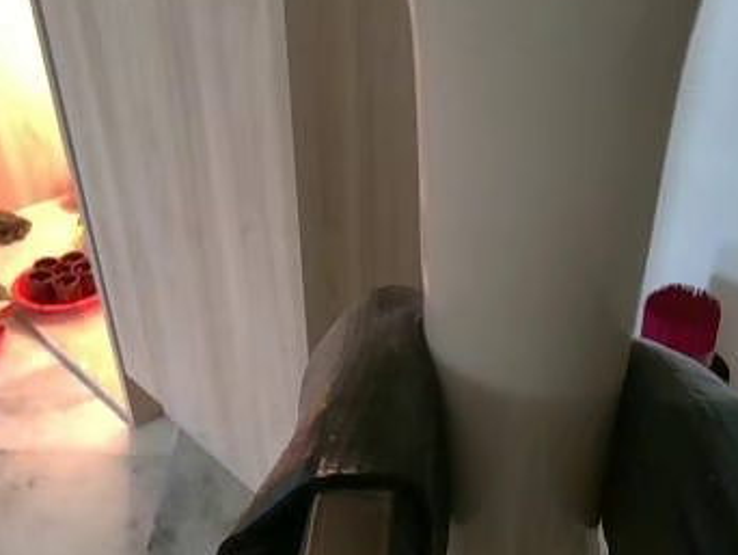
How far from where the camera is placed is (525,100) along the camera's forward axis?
0.066 m

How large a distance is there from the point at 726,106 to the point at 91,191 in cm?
67.5

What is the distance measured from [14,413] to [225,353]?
47.3 centimetres

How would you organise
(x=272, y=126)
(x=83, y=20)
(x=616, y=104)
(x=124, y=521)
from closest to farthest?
(x=616, y=104)
(x=272, y=126)
(x=83, y=20)
(x=124, y=521)

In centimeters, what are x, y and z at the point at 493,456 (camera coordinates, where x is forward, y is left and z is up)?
(8.6, -1.2, -1.8)

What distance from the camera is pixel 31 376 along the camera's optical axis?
4.227ft

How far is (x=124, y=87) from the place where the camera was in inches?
33.26

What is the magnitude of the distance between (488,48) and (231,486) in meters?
1.084

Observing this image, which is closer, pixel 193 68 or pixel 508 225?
pixel 508 225

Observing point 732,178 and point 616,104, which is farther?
point 732,178

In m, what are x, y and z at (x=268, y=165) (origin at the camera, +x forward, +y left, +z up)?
(0.703, 0.076, 0.087)

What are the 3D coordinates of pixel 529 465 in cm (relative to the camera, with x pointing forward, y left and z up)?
(8.6, -1.6, -1.9)

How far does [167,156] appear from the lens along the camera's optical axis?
0.829m

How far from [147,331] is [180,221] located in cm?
22.0

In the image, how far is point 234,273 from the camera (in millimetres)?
823

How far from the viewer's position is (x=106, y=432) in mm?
1190

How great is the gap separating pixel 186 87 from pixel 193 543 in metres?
0.539

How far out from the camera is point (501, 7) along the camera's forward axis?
0.206 ft

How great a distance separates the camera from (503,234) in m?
0.072

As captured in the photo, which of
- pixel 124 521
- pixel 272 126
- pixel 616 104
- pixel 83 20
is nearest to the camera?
pixel 616 104

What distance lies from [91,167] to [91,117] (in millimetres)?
67

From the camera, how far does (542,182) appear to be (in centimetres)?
6.9

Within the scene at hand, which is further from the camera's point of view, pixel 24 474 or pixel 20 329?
pixel 20 329
